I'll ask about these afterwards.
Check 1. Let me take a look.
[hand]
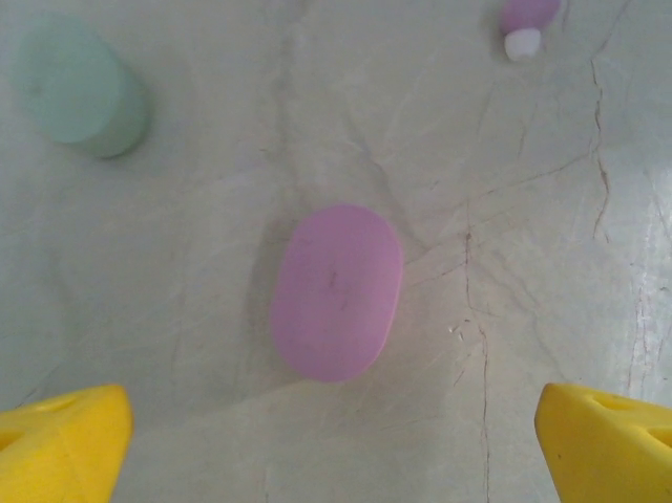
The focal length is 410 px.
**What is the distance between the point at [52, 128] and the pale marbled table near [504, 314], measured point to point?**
0.185 meters

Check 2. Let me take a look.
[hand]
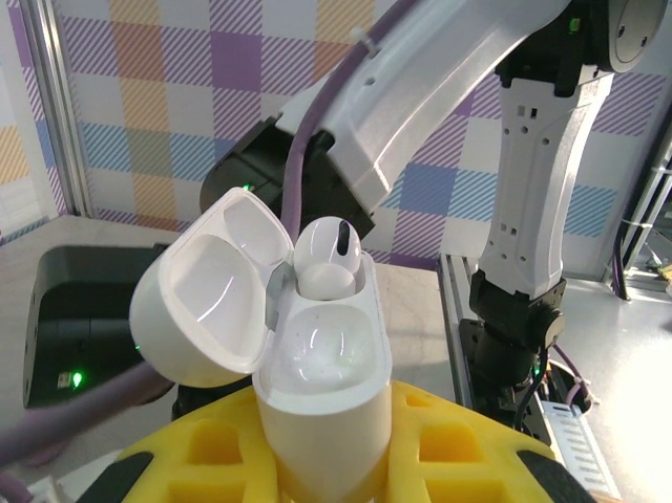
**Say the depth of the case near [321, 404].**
0.054 meters

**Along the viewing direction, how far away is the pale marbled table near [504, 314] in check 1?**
0.150 meters

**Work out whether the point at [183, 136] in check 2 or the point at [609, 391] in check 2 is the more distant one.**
the point at [183, 136] in check 2

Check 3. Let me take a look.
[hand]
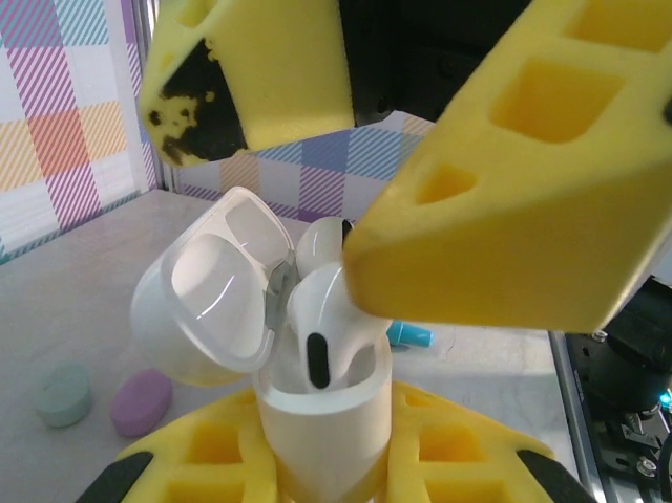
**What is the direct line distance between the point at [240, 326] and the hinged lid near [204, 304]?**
0.006 meters

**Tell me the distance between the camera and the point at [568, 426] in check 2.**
0.435 meters

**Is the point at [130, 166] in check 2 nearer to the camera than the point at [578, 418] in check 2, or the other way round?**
the point at [578, 418] in check 2

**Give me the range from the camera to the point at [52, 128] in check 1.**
0.157 meters

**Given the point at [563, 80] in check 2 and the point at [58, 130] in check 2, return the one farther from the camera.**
the point at [58, 130] in check 2

